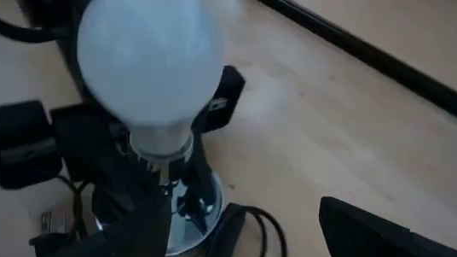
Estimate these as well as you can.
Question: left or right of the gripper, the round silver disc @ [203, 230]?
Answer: left

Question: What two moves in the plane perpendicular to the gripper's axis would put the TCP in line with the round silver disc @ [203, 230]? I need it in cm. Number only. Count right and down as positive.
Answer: [-2.3, 6.6]

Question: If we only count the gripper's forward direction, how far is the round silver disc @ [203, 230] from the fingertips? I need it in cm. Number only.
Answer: 7.2

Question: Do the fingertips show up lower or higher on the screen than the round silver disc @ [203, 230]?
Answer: higher

